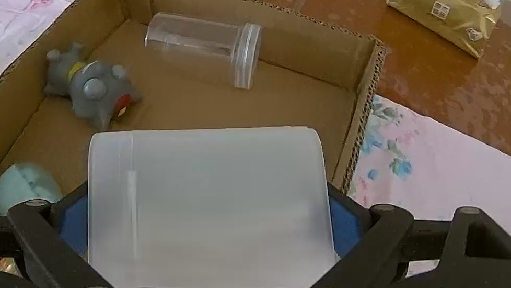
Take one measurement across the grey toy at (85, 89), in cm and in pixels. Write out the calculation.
Real span ≈ 4.4 cm
Edge pixels: (73, 111), (102, 62)
Apparent span = √((102 − 73)² + (111 − 62)²) = 57 px
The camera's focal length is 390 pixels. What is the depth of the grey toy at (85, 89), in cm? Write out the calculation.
Distance from the camera = focal length × real span / apparent span = 390 × 4.4 / 57 = 30.1 cm
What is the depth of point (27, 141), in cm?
29.7
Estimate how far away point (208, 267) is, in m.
0.10
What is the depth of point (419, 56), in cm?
38.0
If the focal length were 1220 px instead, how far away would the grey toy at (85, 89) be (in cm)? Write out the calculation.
Distance from the camera = focal length × real span / apparent span = 1220 × 4.4 / 57 = 94.2 cm
